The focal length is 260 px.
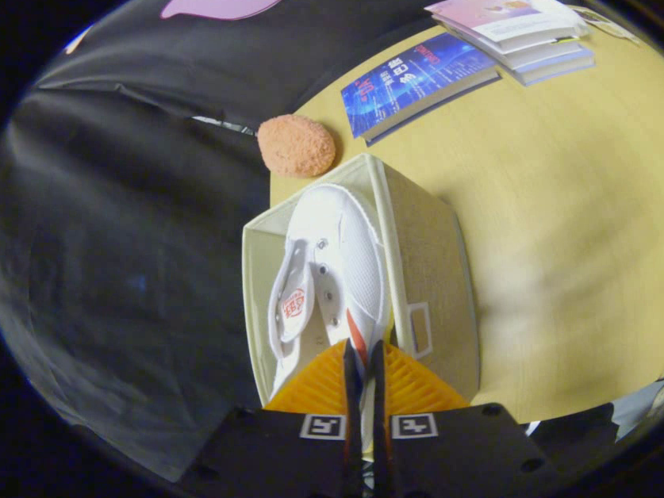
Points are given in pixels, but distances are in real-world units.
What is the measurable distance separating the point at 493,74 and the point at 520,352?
430mm

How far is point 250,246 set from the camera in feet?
0.957

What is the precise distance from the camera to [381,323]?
13.5 centimetres

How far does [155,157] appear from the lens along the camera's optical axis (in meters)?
0.540

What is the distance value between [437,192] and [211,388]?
687 millimetres

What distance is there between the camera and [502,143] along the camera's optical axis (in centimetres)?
24.8

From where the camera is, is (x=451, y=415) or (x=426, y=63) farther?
(x=426, y=63)

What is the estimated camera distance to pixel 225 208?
0.664 metres

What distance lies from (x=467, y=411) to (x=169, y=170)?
0.764 meters

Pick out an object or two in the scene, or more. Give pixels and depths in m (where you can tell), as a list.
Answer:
- white canvas shoe (329, 268)
- blue book (416, 82): 0.306 m
- open beige fabric storage box (432, 268): 0.190 m

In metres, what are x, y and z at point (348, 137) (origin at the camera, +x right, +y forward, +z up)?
(0.025, 0.445, 0.239)

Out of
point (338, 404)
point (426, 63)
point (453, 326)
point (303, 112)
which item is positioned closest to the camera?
point (338, 404)

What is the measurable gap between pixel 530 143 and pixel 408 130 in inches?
7.43

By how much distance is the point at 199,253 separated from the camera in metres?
0.596

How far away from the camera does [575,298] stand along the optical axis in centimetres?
17.9

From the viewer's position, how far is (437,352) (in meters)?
0.165

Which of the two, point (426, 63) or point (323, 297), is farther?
point (426, 63)

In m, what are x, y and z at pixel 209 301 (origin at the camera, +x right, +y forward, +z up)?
(-0.306, 0.585, -0.147)
